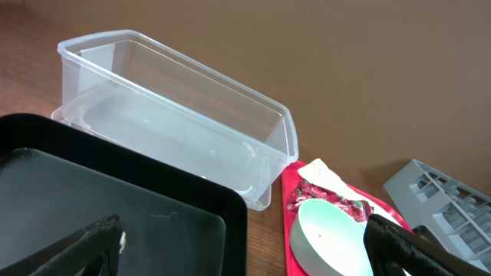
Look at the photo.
L/R offset to the red plastic tray at pixel <290, 177> from the tips in inches? Leave out the unit. Use signs: + is right. -> 3.3
L/R offset to the black tray at pixel <72, 175> from the tips in inches? Leave out the unit. Positive means right. -> -7.5
